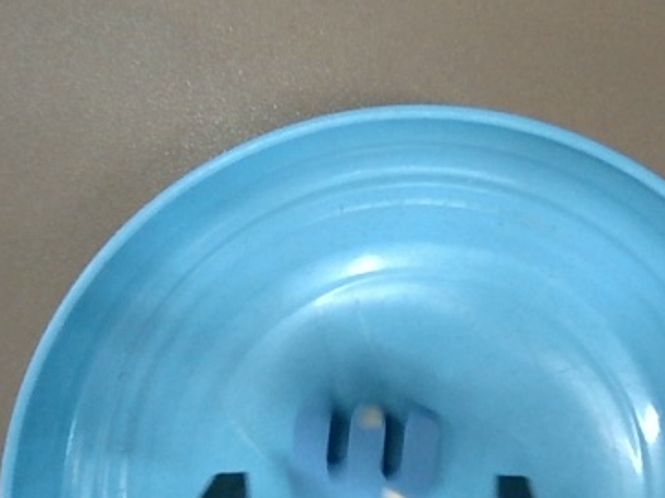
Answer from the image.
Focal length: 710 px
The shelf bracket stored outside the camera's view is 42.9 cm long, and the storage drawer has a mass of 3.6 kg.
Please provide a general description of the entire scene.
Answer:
A large, round, light-blue dish rests on a plain brownish-grey surface and extends beyond the edges of the view. Inside it lies a small blue object with three parallel prongs, resembling a letter. Two dark tips, probably those of the gripper, are visible at the bottom edge.
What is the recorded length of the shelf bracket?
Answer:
The recorded length of the shelf bracket is 42.9 cm.
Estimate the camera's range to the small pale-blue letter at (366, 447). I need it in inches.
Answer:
About 7.1 inches.
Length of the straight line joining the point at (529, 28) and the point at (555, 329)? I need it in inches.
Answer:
Approximately 3.2 inches.
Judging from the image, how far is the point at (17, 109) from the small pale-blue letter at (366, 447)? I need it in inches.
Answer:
approx 5.1 inches
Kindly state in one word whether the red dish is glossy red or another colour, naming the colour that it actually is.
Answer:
Blue
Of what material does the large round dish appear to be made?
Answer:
The dish appears to be made of smooth, glossy plastic.
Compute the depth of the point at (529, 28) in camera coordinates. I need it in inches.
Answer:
About 7.3 inches.
